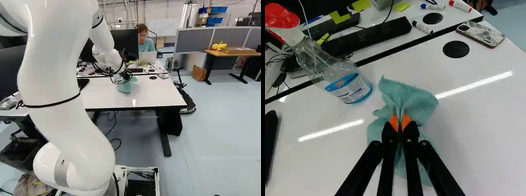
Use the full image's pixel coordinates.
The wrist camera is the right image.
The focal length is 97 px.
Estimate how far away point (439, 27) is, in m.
0.42
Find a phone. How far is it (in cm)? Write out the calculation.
Position in the image: (483, 33)
Edge pixels: (463, 23), (501, 42)
Apparent span = √((501 − 463)² + (42 − 23)²) = 42 px
Actual span ≈ 16.1 cm
Distance from the camera = focal length × actual span ÷ apparent span = 97 × 16.1 ÷ 42 = 37.2 cm
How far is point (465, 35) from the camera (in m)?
0.37
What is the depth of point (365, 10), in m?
0.60
